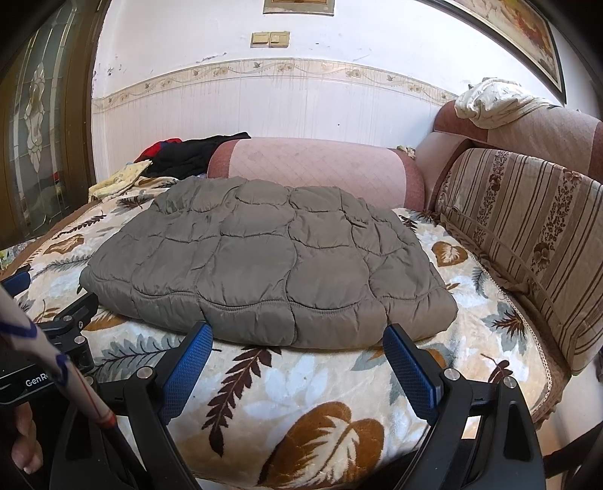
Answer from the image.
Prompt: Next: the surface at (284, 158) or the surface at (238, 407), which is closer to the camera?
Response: The surface at (238, 407).

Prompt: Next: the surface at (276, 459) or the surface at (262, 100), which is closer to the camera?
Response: The surface at (276, 459).

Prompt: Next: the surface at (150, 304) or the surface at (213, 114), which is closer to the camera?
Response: The surface at (150, 304).

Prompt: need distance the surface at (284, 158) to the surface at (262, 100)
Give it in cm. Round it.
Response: 39 centimetres.

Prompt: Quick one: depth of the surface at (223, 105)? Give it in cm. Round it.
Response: 84 centimetres.

